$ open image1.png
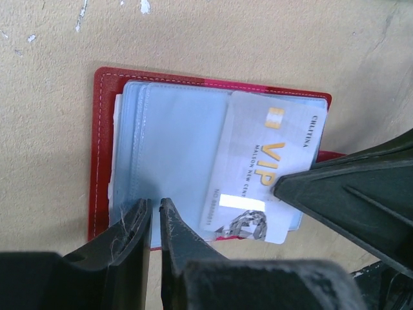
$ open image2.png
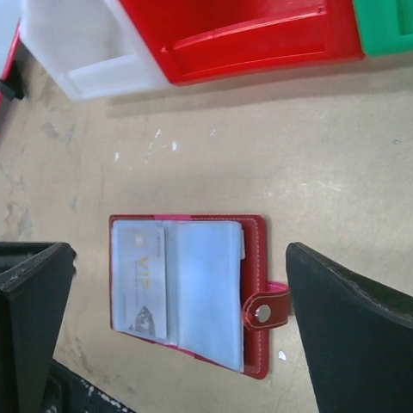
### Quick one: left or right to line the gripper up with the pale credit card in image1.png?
right

